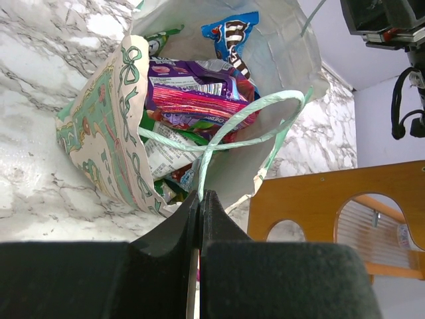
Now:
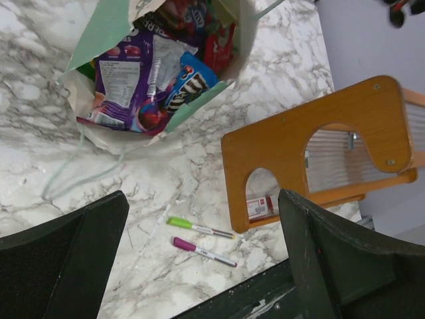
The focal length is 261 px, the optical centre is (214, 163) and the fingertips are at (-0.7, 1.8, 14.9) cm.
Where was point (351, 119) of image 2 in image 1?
[395, 193]
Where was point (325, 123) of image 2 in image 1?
[367, 191]
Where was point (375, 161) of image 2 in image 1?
[416, 238]
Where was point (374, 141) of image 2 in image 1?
[418, 218]
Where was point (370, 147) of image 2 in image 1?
[413, 223]
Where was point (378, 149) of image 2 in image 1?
[421, 226]
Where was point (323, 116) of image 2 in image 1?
[366, 184]
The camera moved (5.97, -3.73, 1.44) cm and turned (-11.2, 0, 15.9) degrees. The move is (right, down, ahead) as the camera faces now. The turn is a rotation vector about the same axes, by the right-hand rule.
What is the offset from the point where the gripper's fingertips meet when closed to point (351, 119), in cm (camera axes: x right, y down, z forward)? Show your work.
In image 1: (395, 193)
Lens distortion: small
Corrected for the turn = (395, 193) rotated by (11.2, 0, -15.9) degrees = (392, 91)
Shift in x = 392 - 351 = 41 px
Pixels from centre = 392 - 214 = 178 px
Depth = (focal length * move right - pixels from centre * move ahead) / shift = (261 * 5.97 - 178 * 1.44) / 41 = (1558.17 - 256.32) / 41 = 1301.85 / 41 = 31.8 cm
Right of the camera ≈ 16.9 cm
Down from the camera ≈ -5.4 cm
Offset = (right, down, depth) - fingertips = (16.9, -5.4, 31.8) - (-0.7, 1.8, 14.9) = (17.6, -7.2, 16.9) cm
Between the fingers? no
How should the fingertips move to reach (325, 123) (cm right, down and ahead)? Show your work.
In image 1: (367, 191)
Lens distortion: small
Corrected for the turn = (367, 191) rotated by (11.2, 0, -15.9) degrees = (364, 97)
Shift in x = 364 - 325 = 39 px
Pixels from centre = 364 - 214 = 150 px
Depth = (focal length * move right - pixels from centre * move ahead) / shift = (261 * 5.97 - 150 * 1.44) / 39 = (1558.17 - 216) / 39 = 1342.17 / 39 = 34.4 cm
Right of the camera = (x - centre x) * depth / focal length = (325 - 214) * 34.4 / 261 = 14.6 cm
Down from the camera = (y - centre y) * depth / focal length = (123 - 163) * 34.4 / 261 = -5.3 cm
Offset = (right, down, depth) - fingertips = (14.6, -5.3, 34.4) - (-0.7, 1.8, 14.9) = (15.3, -7.1, 19.5) cm
Between the fingers? no
